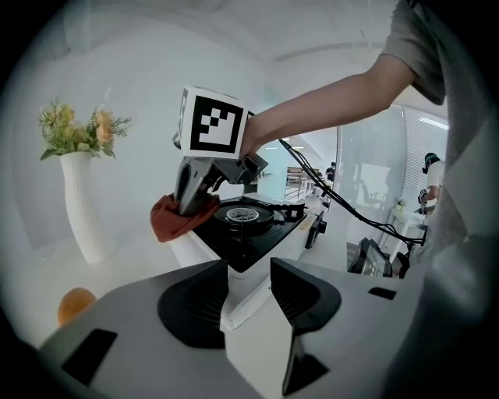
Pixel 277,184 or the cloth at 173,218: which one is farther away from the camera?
The farther one is pixel 277,184.

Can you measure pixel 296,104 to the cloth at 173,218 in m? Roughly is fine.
approx 0.25 meters

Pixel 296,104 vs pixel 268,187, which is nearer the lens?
The nearer one is pixel 296,104.

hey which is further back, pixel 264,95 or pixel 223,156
Pixel 264,95, by depth.

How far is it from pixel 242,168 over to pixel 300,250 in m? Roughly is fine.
Best guess: 0.18 meters.

